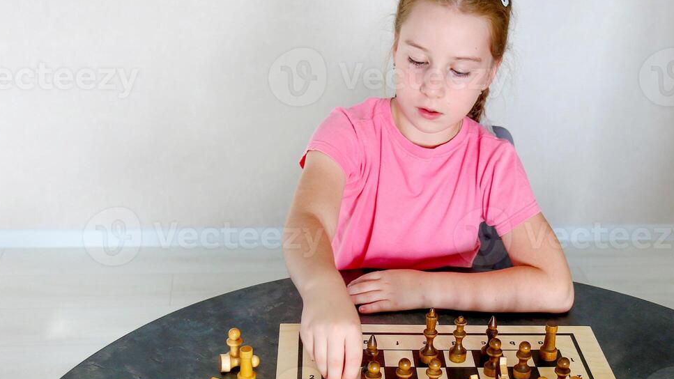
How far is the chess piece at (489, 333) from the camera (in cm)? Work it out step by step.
Edge pixels: (495, 316), (484, 355)
True span ≈ 6.8 cm
Apparent span = √((495 - 484)² + (355 - 316)²) = 41 px
Focal length ≈ 850 px
Distance from the camera = focal length · true span / apparent span = 850 · 6.8 / 41 = 141.0 cm
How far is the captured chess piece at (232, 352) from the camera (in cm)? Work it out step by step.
Edge pixels: (233, 327), (227, 373)
True span ≈ 7.3 cm
Apparent span = √((233 - 227)² + (373 - 327)²) = 46 px
Distance from the camera = focal length · true span / apparent span = 850 · 7.3 / 46 = 134.9 cm
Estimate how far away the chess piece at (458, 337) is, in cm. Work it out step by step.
Edge pixels: (461, 316), (456, 363)
True span ≈ 7.8 cm
Apparent span = √((461 - 456)² + (363 - 316)²) = 47 px
Distance from the camera = focal length · true span / apparent span = 850 · 7.8 / 47 = 141.1 cm
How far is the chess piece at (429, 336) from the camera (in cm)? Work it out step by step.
Edge pixels: (429, 310), (427, 364)
True span ≈ 8.9 cm
Apparent span = √((429 - 427)² + (364 - 310)²) = 54 px
Distance from the camera = focal length · true span / apparent span = 850 · 8.9 / 54 = 140.1 cm
